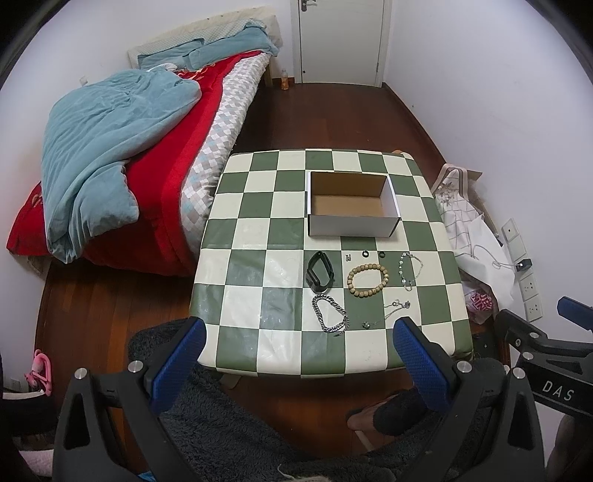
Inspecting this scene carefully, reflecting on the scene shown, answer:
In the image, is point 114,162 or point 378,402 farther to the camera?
point 378,402

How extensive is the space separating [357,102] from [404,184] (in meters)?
1.64

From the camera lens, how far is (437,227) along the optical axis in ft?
1.58

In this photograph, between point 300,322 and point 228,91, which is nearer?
point 300,322

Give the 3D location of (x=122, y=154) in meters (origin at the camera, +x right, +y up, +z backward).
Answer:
(-0.545, 0.302, -0.498)

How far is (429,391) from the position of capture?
0.07m

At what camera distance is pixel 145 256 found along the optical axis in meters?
0.64

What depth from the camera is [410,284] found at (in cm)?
41.5

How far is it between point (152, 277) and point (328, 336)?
928 mm

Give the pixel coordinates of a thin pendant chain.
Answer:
(389, 315)

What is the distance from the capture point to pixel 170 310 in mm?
852

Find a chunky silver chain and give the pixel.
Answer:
[330,313]

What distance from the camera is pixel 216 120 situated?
720 mm

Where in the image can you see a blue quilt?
(111, 148)

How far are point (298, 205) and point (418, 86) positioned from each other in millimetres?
1664

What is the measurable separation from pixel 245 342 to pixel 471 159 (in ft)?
4.38

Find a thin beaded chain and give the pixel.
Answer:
[409,270]

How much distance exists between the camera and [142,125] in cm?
56.2

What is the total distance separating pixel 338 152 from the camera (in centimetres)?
61.1

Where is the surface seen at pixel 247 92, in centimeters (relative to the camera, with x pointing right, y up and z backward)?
(-26.0, 81.8, -93.9)

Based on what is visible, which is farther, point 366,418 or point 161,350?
point 366,418

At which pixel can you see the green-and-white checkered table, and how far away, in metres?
(259, 281), 0.431 metres

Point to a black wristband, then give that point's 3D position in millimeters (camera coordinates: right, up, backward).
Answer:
[319,270], at (41, -37, -440)
